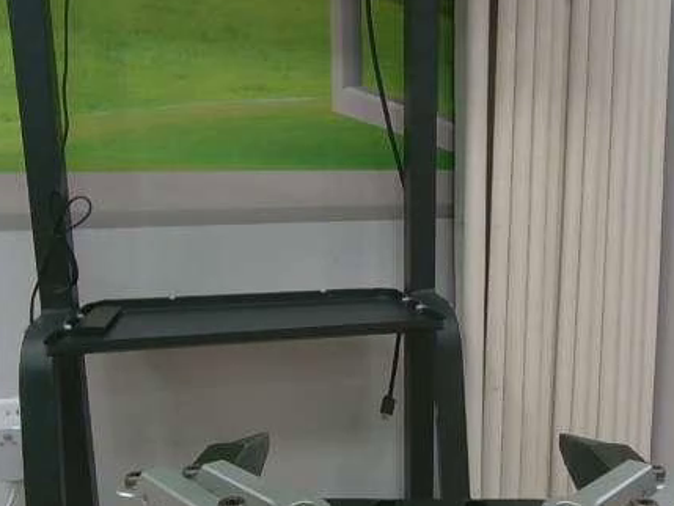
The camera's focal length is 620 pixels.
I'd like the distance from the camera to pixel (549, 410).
100.7 cm, roughly.
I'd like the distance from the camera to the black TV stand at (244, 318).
81.0 cm, roughly.
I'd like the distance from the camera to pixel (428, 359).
94.2 cm, roughly.
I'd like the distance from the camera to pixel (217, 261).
101.1 cm, roughly.
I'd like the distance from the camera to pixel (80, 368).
87.3 cm, roughly.
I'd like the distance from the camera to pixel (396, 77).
103.6 cm, roughly.
